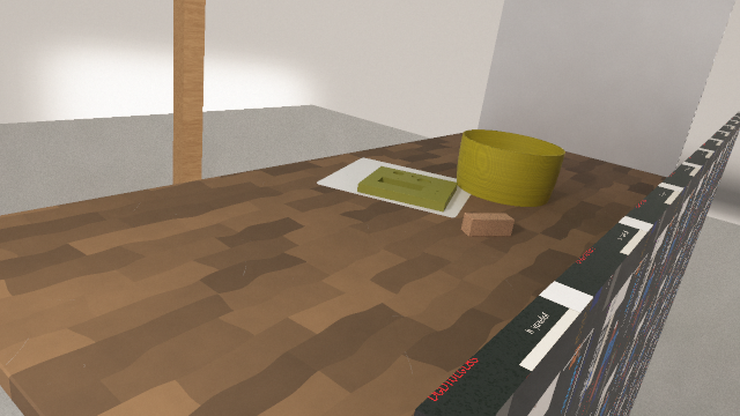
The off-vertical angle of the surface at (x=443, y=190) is 89 degrees.
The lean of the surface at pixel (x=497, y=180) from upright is 4 degrees.
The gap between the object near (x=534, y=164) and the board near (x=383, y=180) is 17 mm.
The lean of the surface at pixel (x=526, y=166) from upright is 1 degree.
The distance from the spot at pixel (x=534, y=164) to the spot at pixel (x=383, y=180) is 334 mm.
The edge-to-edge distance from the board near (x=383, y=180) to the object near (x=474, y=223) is 88 mm.
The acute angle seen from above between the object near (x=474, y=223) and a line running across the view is 18 degrees.
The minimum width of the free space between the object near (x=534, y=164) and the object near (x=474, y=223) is 162 mm.
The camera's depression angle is 20 degrees.
